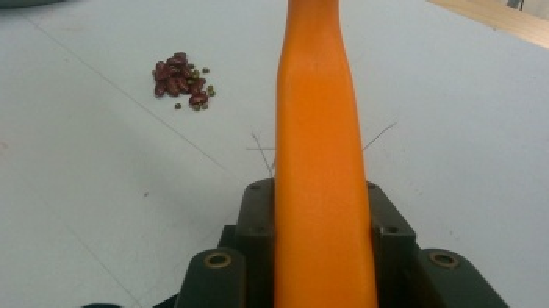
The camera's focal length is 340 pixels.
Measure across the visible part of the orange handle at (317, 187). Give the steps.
True span ~ 2.2 cm
Edge pixels: (276, 187), (365, 187)
Span in the image = 365 - 276 = 89 px
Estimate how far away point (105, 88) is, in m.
0.266
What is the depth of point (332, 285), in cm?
7.4
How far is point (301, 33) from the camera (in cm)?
11.8
